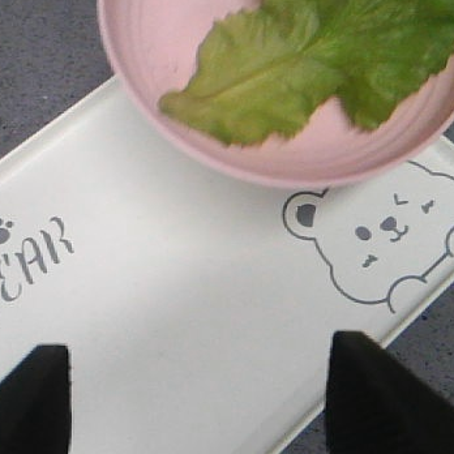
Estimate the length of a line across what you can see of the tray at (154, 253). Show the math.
Real size ≈ 25.9 cm
Endpoints: (37, 134), (314, 415)
Size in pixels = √((314 - 37)² + (415 - 134)²) = 395 px
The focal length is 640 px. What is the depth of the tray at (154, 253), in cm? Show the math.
Depth = focal length × real size / size in pixels = 640 × 25.9 / 395 = 42.0 cm
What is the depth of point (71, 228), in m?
0.428
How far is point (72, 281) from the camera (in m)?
0.414
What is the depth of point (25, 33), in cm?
49.9
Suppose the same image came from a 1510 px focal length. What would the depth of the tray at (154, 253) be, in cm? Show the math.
Depth = focal length × real size / size in pixels = 1510 × 25.9 / 395 = 99.0 cm
